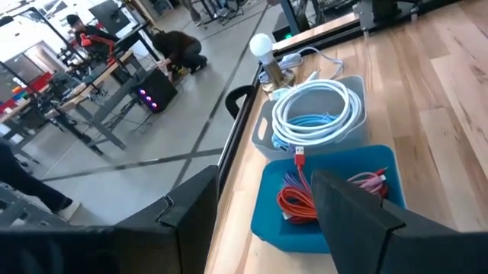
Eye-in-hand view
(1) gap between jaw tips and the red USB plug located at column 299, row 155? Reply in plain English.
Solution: The red USB plug located at column 299, row 155 is located 10.9 in from the end effector's fingertips.
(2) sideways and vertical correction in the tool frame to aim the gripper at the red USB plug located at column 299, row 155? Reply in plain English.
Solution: In the gripper's own frame, pointing the fingers straight at the red USB plug located at column 299, row 155 calls for a shift of 2.8 in to the right and 3.8 in down.
